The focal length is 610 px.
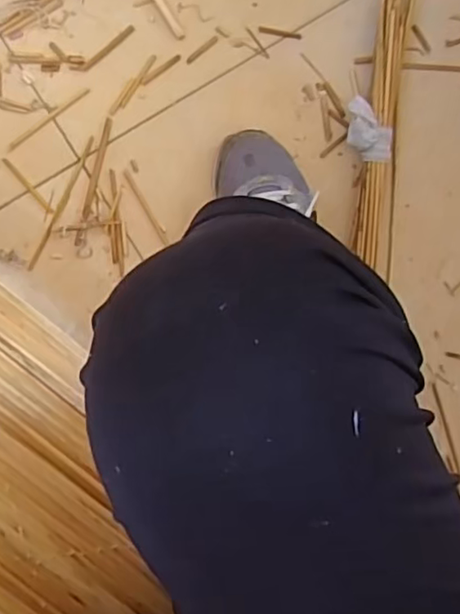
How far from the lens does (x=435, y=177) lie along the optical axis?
0.644 m

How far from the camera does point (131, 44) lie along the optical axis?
605 mm

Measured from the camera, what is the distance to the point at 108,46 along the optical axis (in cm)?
60.4

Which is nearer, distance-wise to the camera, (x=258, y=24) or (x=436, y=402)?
(x=258, y=24)

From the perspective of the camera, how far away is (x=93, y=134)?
61.4 centimetres

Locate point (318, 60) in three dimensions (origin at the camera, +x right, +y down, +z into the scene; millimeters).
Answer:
(93, -260, 619)

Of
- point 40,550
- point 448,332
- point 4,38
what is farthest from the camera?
point 448,332

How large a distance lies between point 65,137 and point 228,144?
0.546ft

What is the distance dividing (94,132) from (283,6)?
0.770ft

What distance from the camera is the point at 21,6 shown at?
0.591 meters

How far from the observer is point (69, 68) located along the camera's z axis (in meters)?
0.604

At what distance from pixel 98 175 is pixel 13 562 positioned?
412 millimetres

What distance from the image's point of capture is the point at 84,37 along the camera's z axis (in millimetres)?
600

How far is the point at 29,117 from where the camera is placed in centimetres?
60.8

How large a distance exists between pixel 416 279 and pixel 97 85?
1.301ft

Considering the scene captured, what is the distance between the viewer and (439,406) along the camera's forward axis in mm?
685

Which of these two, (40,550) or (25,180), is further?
(25,180)

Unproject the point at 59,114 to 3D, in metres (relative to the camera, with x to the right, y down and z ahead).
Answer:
(-0.173, -0.196, 0.608)

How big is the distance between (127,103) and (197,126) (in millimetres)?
75

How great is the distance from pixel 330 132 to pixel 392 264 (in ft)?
0.519

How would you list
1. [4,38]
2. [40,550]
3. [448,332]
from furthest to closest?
[448,332] → [4,38] → [40,550]

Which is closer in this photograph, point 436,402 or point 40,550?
point 40,550

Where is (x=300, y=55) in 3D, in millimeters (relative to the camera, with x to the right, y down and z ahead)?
(74, -265, 617)
